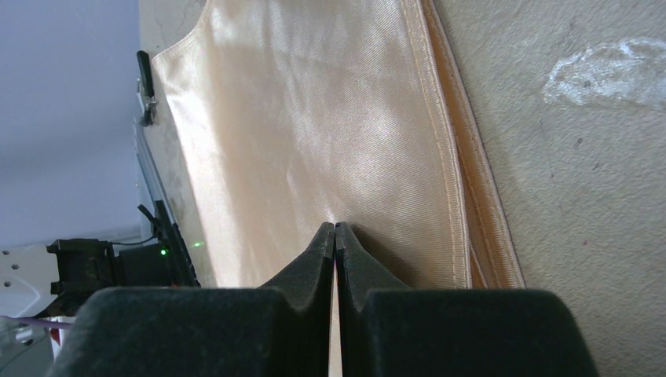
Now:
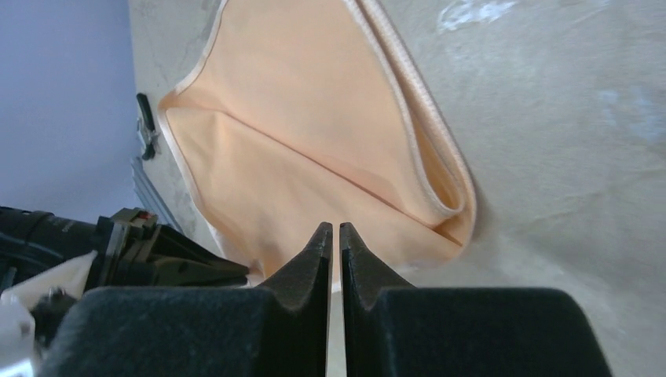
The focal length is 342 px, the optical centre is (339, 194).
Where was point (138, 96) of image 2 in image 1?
[139, 54]
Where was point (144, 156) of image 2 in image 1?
[142, 122]
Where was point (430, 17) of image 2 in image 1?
[533, 64]
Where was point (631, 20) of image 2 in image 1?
out of view
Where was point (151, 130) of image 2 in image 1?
[149, 97]
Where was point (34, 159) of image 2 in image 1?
[24, 107]
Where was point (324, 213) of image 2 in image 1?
hidden
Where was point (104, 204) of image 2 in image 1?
[102, 163]
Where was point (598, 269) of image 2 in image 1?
out of view
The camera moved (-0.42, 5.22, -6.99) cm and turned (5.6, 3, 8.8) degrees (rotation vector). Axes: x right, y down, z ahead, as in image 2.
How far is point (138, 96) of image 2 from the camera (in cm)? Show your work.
In image 1: (139, 54)
Lens distortion: small
Without the rotation = (139, 54) rotated by (-5.6, -3, -8.8) degrees = (104, 121)
Disparity in x = 104 - 138 = -34 px
Pixels from centre = 104 - 339 = -235 px
Depth = (focal length * move right - pixels from centre * move ahead) / disparity = (342 * (-0.42) - (-235) * (-6.99)) / (-34) = (-143.64 - 1642.65) / (-34) = -1786.29 / (-34) = 52.5 cm
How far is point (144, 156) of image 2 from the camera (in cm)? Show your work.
In image 1: (142, 122)
Lens distortion: small
Without the rotation = (142, 122) rotated by (-5.6, -3, -8.8) degrees = (113, 187)
Disparity in x = 113 - 144 = -31 px
Pixels from centre = 113 - 339 = -226 px
Depth = (focal length * move right - pixels from centre * move ahead) / disparity = (342 * (-0.42) - (-226) * (-6.99)) / (-31) = (-143.64 - 1579.74) / (-31) = -1723.38 / (-31) = 55.6 cm
